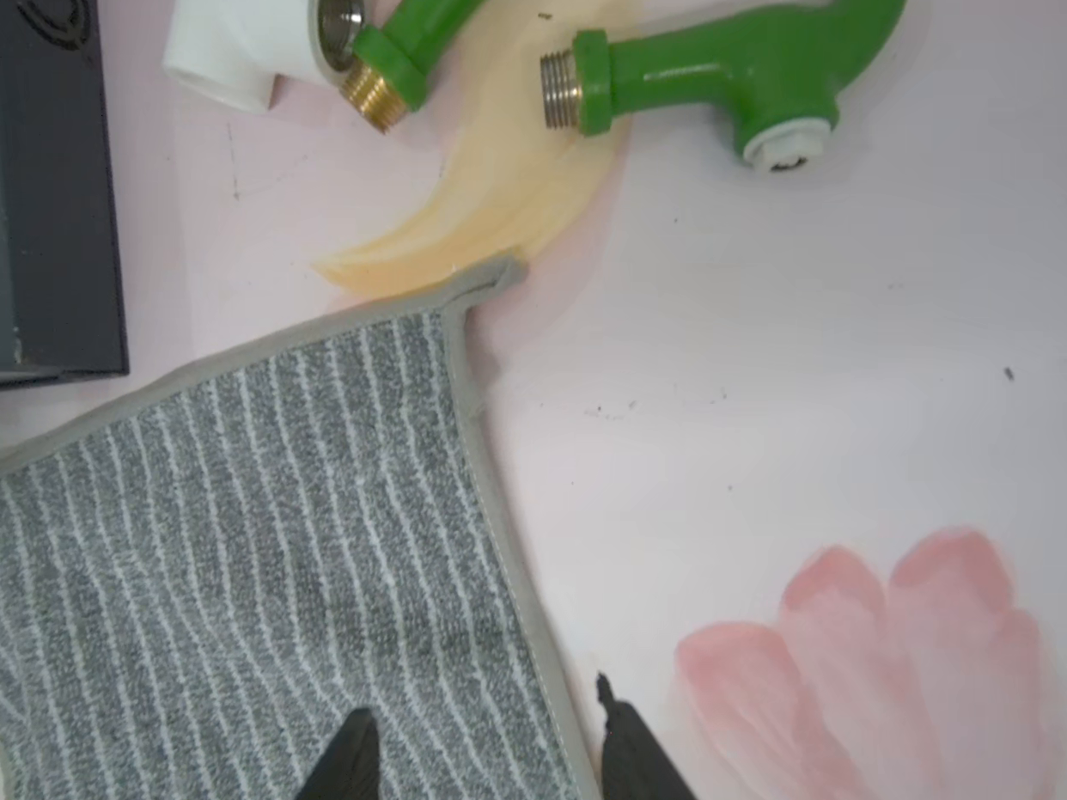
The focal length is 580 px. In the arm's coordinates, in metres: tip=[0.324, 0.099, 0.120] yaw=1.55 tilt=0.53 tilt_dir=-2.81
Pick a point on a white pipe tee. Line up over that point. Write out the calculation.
White pipe tee: pixel (249, 13)
Going straight down, the gripper lands at: (548, 578)
Error right in the picture ≈ -0.091 m
Error up in the picture ≈ 0.168 m
Picture right, in the arm's axes = (cos(yaw), sin(yaw)) = (cos(1.55), sin(1.55)) = (0.021, 1.000)
Picture up, in the arm's axes = (-sin(yaw), cos(yaw)) = (-1.000, 0.021)
Move = error right × picture right + error up × picture up = -0.091 × (0.021, 1.000) + 0.168 × (-1.000, 0.021) = (-0.170, -0.087) m
Goal = tip + move = (0.324, 0.099) + (-0.170, -0.087) = (0.154, 0.012) m
Length of the move = √((-0.170)² + (-0.087)²) = 0.191 m
Lined up before the move (within 0.02 m)? 0.191 ≥ 0.02, so no
